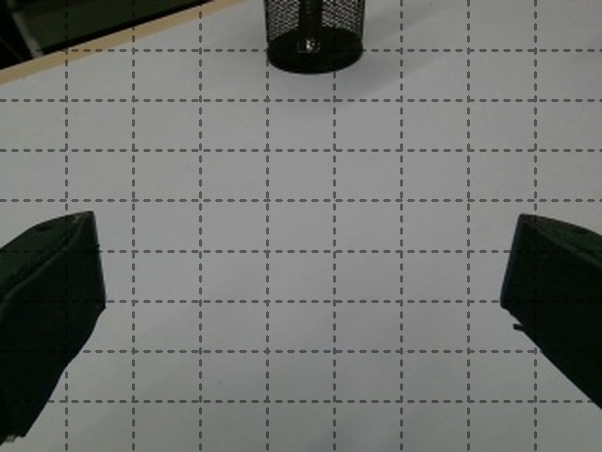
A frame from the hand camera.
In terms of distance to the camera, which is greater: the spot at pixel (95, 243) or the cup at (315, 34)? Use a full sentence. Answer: Between the spot at pixel (95, 243) and the cup at (315, 34), the greater distance from the camera belongs to the cup at (315, 34).
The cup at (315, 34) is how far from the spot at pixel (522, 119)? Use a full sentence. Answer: Taking depth into account, the spot at pixel (522, 119) and the cup at (315, 34) are 16.0 centimetres apart.
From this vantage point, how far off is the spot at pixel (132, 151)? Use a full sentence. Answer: Looking through the camera, the spot at pixel (132, 151) is about 26.8 centimetres away.
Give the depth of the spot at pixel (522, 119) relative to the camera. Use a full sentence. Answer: The scene depth at the spot at pixel (522, 119) is 27.8 centimetres.
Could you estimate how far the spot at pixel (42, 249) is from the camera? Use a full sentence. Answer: The camera sees the spot at pixel (42, 249) at a depth of 7.2 centimetres.
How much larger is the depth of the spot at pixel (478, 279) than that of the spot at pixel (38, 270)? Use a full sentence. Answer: The extra depth of the spot at pixel (478, 279) over the spot at pixel (38, 270) is 12.2 centimetres.
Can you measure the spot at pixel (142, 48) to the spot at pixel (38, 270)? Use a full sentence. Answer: The straight-line distance between the spot at pixel (142, 48) and the spot at pixel (38, 270) is 38.7 centimetres.
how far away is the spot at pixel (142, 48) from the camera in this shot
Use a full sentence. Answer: The z-distance from the camera to the spot at pixel (142, 48) is 39.1 centimetres.
